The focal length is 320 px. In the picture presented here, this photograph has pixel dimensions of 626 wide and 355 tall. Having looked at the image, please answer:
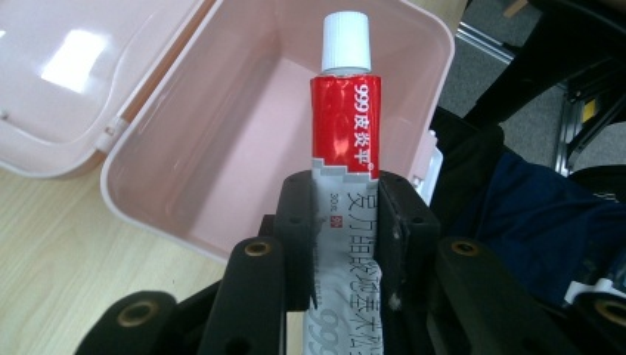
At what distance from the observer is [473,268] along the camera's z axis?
0.064 metres

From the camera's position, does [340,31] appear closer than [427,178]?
Yes

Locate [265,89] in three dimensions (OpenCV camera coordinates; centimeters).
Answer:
(-4.7, -8.9, 32.5)

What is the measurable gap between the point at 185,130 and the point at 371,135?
0.191m

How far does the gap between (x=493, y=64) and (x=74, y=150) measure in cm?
148.8

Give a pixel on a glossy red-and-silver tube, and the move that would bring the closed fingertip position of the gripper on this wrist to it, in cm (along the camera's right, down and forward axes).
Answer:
(344, 148), offset (-0.1, -1.5, -1.7)

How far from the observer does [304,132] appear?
1.065ft

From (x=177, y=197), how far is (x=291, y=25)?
188 mm

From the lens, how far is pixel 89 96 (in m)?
0.259

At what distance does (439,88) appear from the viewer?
22.2 cm

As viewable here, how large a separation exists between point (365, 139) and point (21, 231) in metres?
0.296

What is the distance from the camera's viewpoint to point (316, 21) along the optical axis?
0.282 meters

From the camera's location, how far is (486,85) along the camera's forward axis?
125.8cm

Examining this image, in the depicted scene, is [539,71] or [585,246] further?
[539,71]

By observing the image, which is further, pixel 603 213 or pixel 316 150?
pixel 603 213

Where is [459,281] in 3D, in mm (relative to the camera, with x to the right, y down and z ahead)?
(28, 20, 61)

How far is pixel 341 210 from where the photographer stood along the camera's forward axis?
0.097 meters

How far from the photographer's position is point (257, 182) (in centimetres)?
30.1
